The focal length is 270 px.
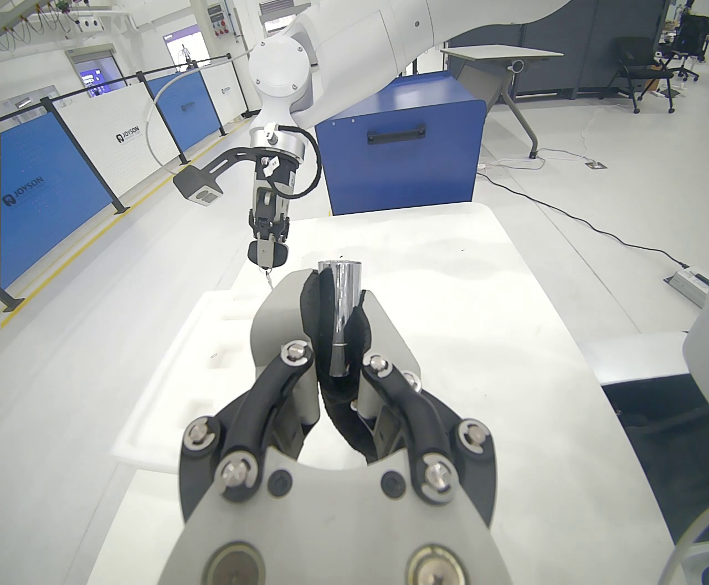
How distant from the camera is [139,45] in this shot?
13.399ft

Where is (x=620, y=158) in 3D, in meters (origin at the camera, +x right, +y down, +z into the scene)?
(2.259, -1.118, 1.923)

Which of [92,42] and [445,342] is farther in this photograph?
[92,42]

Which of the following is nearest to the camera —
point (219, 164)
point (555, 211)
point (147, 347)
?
point (219, 164)

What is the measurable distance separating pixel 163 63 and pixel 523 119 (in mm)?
5844

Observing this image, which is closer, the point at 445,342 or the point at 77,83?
the point at 445,342

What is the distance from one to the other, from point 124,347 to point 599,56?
570.8 cm

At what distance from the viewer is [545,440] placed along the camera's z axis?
0.927 ft

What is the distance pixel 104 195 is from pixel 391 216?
341.1 centimetres

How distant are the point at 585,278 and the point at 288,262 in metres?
1.402

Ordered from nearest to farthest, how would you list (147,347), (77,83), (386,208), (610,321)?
(386,208)
(610,321)
(147,347)
(77,83)

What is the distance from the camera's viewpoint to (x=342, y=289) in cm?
12.0

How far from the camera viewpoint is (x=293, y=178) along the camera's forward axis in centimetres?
36.4

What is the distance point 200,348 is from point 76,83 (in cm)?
559.1

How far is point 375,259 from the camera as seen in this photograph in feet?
1.860

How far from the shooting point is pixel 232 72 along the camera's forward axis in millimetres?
4800

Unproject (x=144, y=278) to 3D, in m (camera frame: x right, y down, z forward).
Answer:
(-1.355, -0.135, 1.795)

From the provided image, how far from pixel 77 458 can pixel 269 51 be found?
1510 millimetres

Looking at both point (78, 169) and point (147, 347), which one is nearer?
point (147, 347)

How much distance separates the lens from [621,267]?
3.894 feet

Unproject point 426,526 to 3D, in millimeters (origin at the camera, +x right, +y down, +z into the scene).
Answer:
(18, 46, 51)

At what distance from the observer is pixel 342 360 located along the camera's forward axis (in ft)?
0.383

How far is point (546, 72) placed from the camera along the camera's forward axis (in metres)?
3.110
